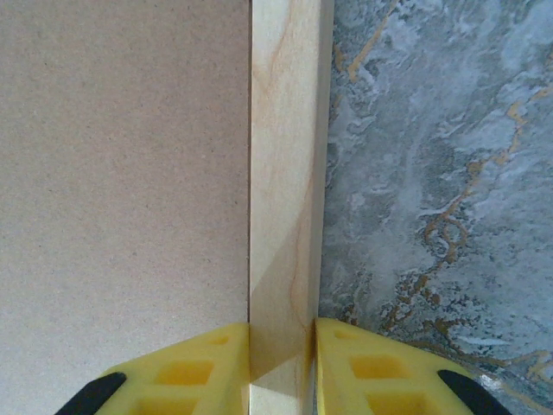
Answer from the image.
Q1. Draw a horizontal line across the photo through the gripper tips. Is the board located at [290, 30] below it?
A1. No

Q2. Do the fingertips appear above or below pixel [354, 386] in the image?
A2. Above

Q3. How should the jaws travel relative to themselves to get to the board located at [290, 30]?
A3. Right by 0 cm, up by 8 cm, forward by 2 cm

